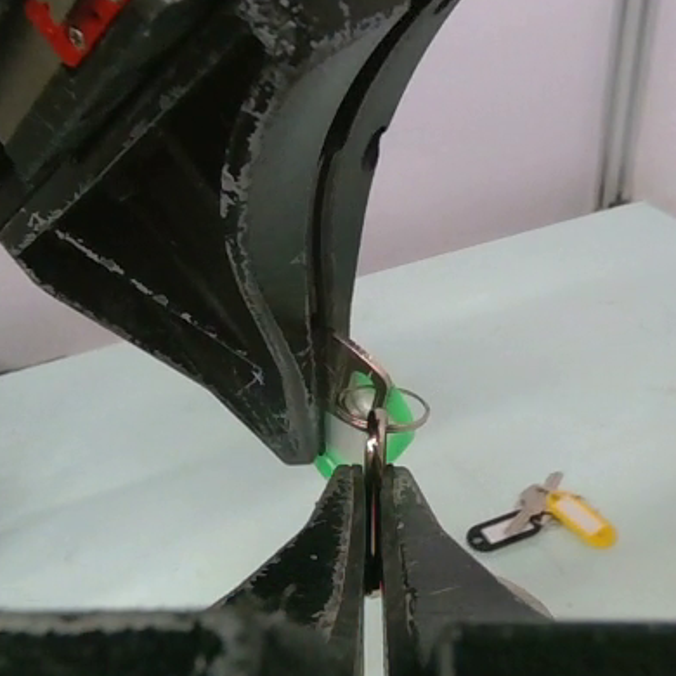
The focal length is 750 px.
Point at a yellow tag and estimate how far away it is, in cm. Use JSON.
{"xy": [569, 507], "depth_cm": 46.7}
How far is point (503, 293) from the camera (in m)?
0.695
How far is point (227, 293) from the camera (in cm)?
14.0
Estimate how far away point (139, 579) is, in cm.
45.1
